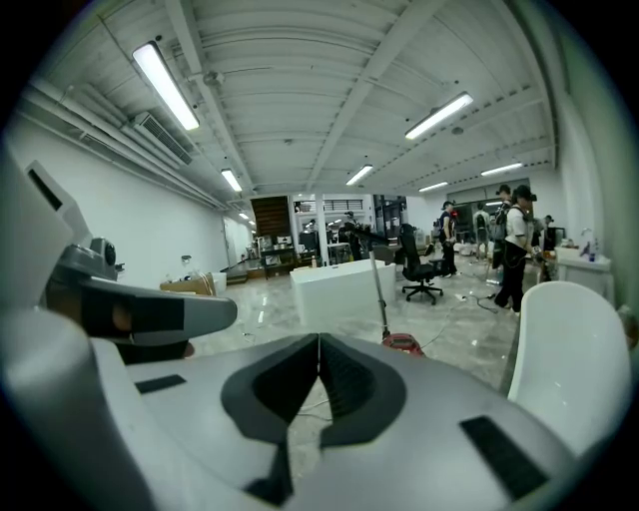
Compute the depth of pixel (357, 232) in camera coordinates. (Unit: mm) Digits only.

1031

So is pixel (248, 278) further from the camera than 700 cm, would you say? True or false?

False.

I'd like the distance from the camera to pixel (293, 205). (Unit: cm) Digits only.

495.7

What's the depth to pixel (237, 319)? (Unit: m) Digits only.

1.967

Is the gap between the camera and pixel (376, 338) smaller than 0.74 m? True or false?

False.

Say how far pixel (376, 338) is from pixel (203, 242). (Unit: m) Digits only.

4.694

